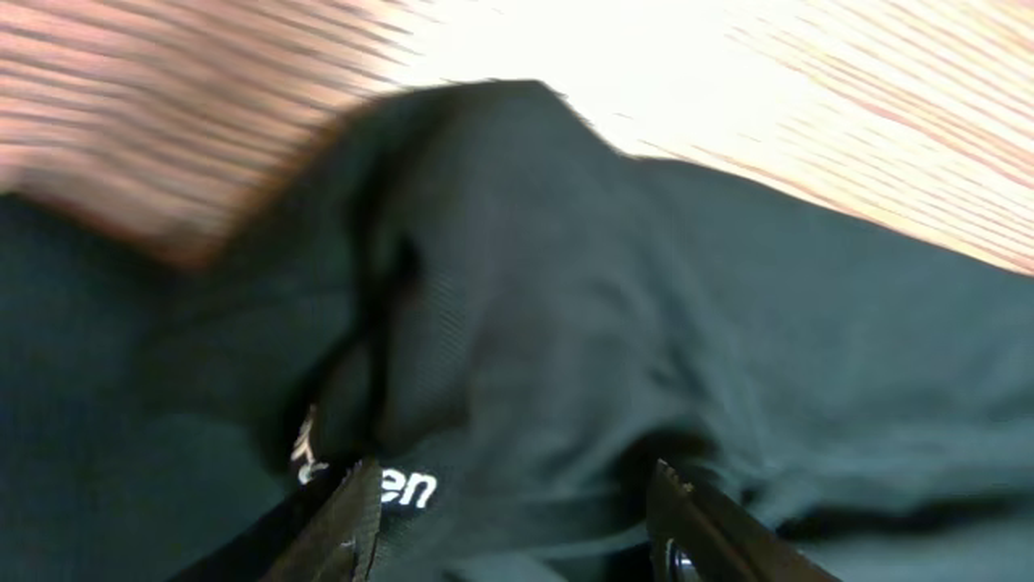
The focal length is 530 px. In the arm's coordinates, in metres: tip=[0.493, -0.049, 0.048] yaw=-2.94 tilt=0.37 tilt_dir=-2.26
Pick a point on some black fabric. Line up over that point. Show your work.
Black fabric: at (551, 309)
Where the gripper would land: (462, 376)
Gap right in the image: about 0.026 m
Gap up in the image: about 0.016 m
Image right, in the arm's axes = (cos(yaw), sin(yaw)) = (cos(-2.94), sin(-2.94)) = (-0.980, -0.200)
Image up, in the arm's axes = (-sin(yaw), cos(yaw)) = (0.200, -0.980)
Move = gap right * image right + gap up * image up = 0.026 * (-0.980, -0.200) + 0.016 * (0.200, -0.980) = (-0.022, -0.021) m
Goal = tip + move = (0.493, -0.049) + (-0.022, -0.021) = (0.471, -0.070) m
Distance to move = sqrt((-0.022)^2 + (-0.021)^2) = 0.030 m
Lined up before the move (within 0.02 m)? 0.030 >= 0.02, so no
